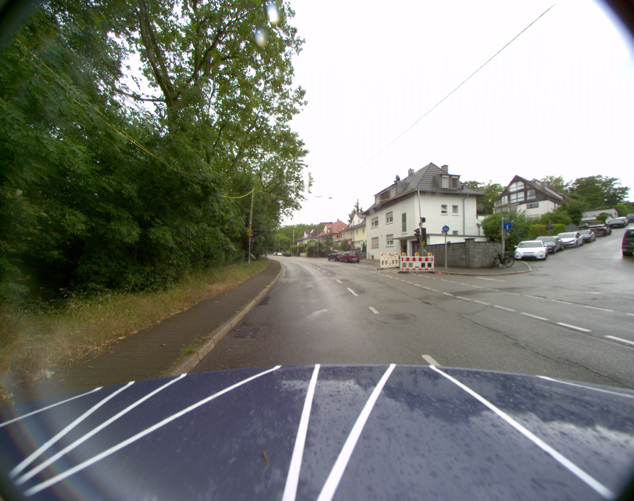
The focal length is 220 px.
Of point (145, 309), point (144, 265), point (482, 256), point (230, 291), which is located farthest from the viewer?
point (482, 256)

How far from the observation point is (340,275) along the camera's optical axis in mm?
14959

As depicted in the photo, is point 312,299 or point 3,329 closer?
point 3,329

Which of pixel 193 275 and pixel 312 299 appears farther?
pixel 193 275

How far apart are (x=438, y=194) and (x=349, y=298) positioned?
72.1 feet

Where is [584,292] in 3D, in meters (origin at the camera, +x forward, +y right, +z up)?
(7.53, 9.02, -1.34)

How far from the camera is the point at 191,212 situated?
577 cm

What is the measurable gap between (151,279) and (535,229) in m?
34.2

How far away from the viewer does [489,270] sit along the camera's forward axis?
1358cm

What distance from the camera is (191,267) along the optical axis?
31.4ft

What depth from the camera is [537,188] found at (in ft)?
158

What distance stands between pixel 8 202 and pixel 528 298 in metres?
12.0

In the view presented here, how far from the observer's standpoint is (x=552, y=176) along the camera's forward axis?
77.9 meters

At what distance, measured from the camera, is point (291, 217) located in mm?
30639

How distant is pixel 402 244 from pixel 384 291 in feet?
62.2

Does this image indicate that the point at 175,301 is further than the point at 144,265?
No

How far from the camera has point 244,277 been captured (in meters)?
11.7

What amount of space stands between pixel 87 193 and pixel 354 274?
13.2 metres

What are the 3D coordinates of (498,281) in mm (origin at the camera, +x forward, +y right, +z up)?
(10579, 8572, -1365)

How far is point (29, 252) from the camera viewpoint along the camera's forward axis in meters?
3.50

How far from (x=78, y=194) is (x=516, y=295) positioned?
39.2ft

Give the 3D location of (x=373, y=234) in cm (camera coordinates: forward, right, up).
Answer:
(3364, 835, 285)

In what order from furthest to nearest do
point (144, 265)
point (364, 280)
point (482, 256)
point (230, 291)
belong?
point (482, 256) > point (364, 280) > point (230, 291) > point (144, 265)
